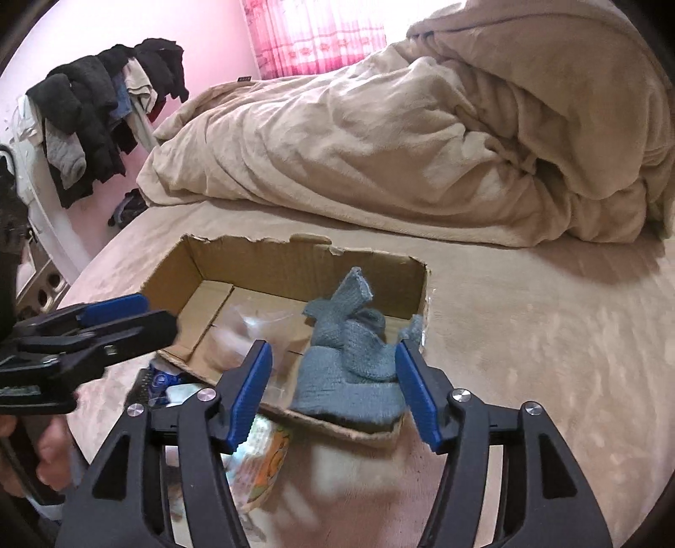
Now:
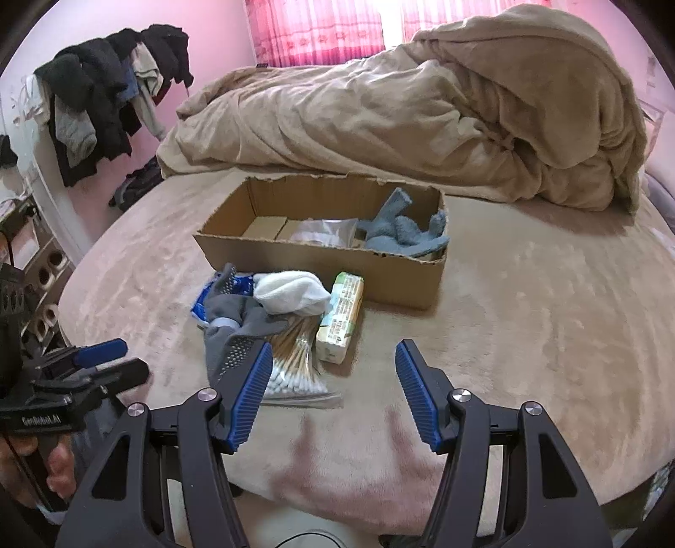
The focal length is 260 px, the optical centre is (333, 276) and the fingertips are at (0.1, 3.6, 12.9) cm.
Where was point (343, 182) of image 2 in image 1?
[287, 249]
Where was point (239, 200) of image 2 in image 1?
[177, 262]
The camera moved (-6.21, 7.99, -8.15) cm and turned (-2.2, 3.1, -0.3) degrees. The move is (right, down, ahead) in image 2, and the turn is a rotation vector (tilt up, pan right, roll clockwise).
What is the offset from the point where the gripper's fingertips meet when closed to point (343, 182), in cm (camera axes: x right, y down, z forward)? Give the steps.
Match in image 1: (287, 249)
Lens distortion: small
Corrected for the turn = (287, 249) rotated by (2.2, -3.1, 0.3) degrees = (272, 238)
Disparity in x = 272 - 343 = -71 px
Pixels from centre = 272 - 333 = -61 px
Depth = (focal length × move right - pixels from centre × move ahead) / disparity = (260 × (-6.21) - (-61) × (-8.15)) / (-71) = (-1614.6 - 497.15) / (-71) = -2111.75 / (-71) = 29.7 cm
Right of the camera ≈ 1.2 cm
Down from the camera ≈ -11.2 cm
Offset = (right, down, depth) - fingertips = (1.2, -11.2, 29.7) - (0.1, 3.6, 12.9) = (1.1, -14.8, 16.8) cm
Between the fingers? no
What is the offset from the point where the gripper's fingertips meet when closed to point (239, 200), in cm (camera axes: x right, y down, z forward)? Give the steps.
Match in image 1: (177, 262)
Lens distortion: too large to triangulate
Depth ≈ 31.8 cm
Right of the camera ≈ -12.4 cm
Down from the camera ≈ -10.1 cm
Offset = (right, down, depth) - fingertips = (-12.4, -10.1, 31.8) - (0.1, 3.6, 12.9) = (-12.5, -13.7, 18.9) cm
Between the fingers? no
